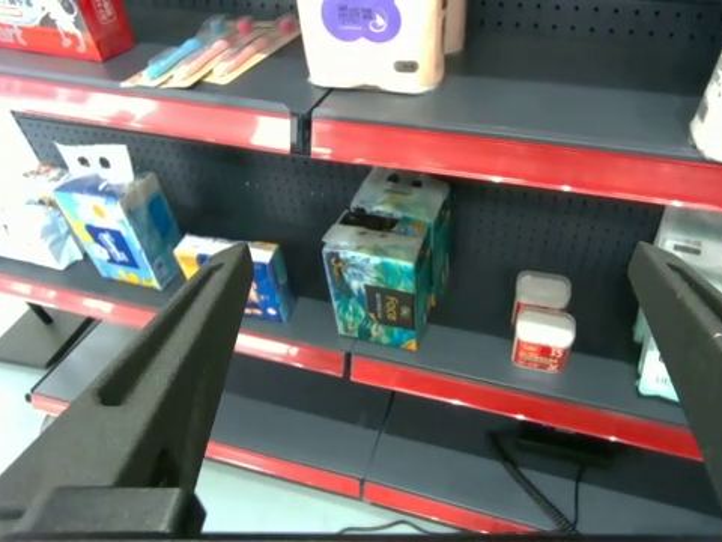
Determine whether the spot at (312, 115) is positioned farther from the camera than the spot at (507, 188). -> no
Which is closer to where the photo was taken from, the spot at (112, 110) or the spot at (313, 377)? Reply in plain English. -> Depth-wise, of the spot at (112, 110) and the spot at (313, 377), the nearer is the spot at (112, 110).
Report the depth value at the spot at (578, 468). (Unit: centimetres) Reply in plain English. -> From the viewpoint of this photo, the spot at (578, 468) is 92.7 centimeters away.
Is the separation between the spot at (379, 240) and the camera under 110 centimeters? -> yes
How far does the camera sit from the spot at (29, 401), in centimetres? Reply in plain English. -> Relative to the camera, the spot at (29, 401) sits at a depth of 116.0 centimeters.
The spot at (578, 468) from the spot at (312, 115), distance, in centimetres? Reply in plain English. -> A string stretched from the spot at (578, 468) to the spot at (312, 115) would measure 83.9 centimeters.
